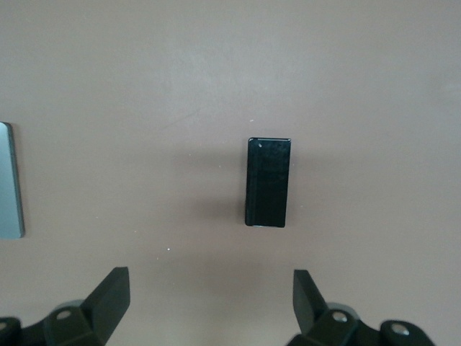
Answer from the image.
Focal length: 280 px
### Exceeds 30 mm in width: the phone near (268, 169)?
yes

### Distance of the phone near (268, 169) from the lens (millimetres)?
477 mm

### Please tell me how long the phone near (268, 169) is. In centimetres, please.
15.4 cm

